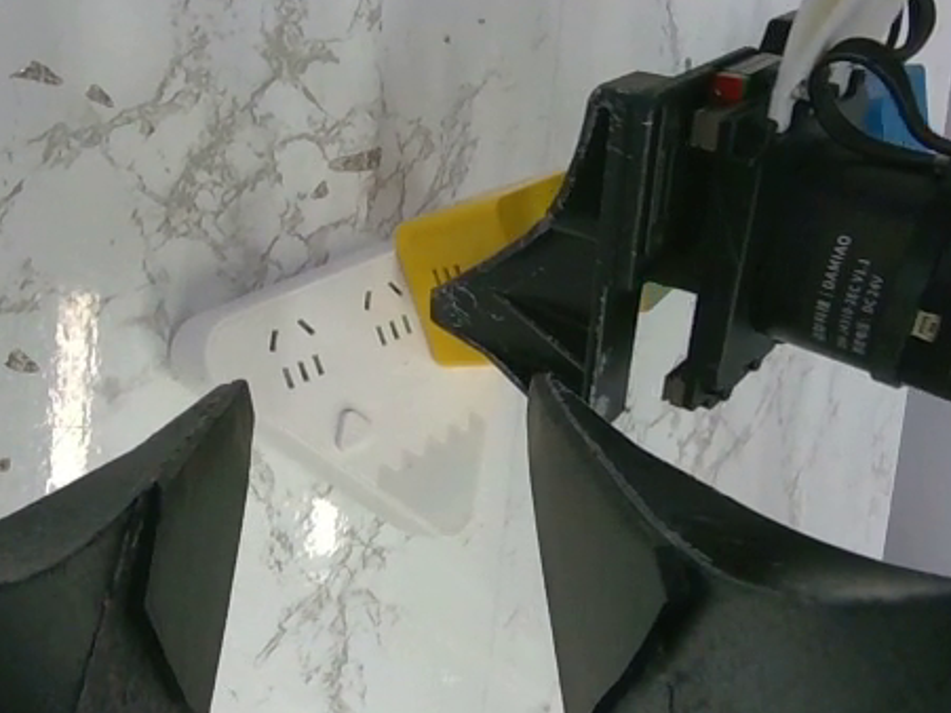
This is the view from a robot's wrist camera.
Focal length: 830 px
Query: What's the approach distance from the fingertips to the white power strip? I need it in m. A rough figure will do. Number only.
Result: 0.08
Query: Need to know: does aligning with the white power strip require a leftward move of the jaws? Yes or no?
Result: Yes.
